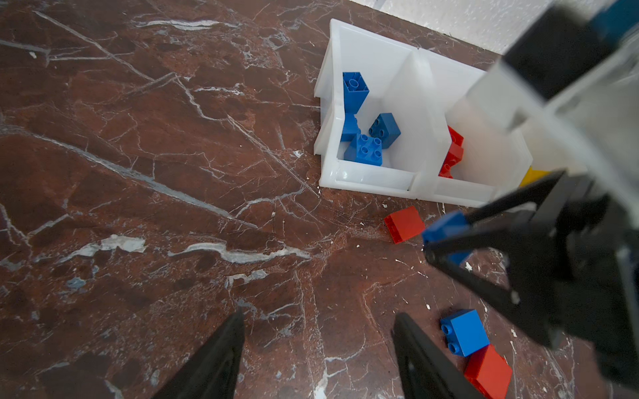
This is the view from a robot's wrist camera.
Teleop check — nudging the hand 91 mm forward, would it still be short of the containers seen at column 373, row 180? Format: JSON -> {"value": true}
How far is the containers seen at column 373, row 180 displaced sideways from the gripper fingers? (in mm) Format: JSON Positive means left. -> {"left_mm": -63}
